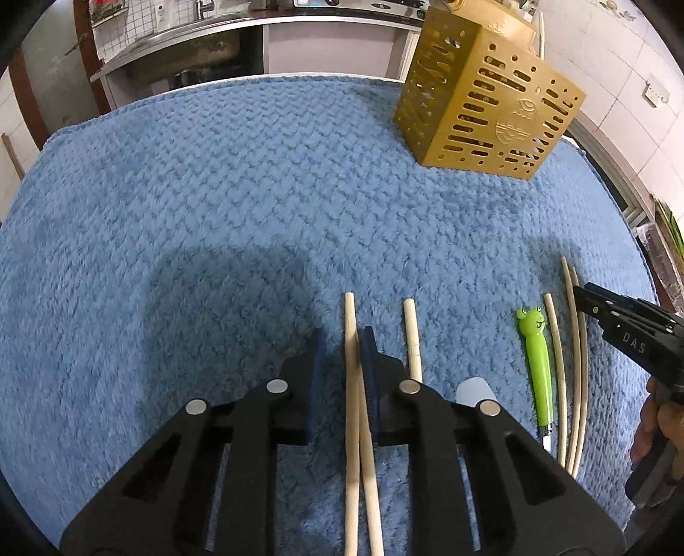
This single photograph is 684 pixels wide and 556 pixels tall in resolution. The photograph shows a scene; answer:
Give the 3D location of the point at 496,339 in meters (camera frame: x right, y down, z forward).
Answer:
(0.094, 0.041, 0.138)

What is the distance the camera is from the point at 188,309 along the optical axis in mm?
122

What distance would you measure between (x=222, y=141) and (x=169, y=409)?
0.197 metres

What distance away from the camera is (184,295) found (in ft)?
0.410

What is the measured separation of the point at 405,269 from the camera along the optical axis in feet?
0.495

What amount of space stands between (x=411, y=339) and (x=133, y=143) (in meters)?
0.297

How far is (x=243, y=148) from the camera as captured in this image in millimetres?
182

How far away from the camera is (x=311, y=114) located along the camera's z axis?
8.46 inches

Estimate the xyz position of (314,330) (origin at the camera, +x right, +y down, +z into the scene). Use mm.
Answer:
(-13, 28, 126)

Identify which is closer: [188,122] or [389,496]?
[389,496]

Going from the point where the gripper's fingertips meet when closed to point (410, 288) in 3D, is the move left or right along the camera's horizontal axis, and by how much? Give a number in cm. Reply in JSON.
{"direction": "right", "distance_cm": 3.9}

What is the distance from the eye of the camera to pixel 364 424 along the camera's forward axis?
0.351 feet

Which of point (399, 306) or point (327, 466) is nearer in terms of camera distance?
point (327, 466)

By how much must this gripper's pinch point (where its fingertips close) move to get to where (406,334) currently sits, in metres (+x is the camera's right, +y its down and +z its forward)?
(0.034, -0.003, 0.002)

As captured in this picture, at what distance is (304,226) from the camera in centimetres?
15.5

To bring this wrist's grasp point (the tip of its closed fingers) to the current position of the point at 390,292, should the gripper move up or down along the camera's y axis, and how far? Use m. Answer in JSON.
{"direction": "up", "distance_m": 0.024}

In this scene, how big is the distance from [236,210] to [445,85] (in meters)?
0.168

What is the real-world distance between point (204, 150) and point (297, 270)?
135mm

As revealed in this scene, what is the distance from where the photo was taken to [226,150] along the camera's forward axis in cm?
18.0

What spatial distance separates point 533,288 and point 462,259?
6.7 cm

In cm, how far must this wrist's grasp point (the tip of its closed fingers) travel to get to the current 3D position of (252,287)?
5.4

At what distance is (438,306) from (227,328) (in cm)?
11.5

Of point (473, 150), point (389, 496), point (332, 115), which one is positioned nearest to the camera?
point (389, 496)

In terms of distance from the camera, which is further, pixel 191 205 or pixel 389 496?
pixel 191 205

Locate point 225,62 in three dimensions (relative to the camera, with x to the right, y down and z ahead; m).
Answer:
(-0.435, -0.789, 0.681)

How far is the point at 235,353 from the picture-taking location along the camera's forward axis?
0.383 ft

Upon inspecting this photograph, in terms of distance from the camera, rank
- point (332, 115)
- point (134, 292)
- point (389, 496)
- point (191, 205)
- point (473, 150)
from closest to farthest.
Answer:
point (389, 496), point (134, 292), point (191, 205), point (473, 150), point (332, 115)
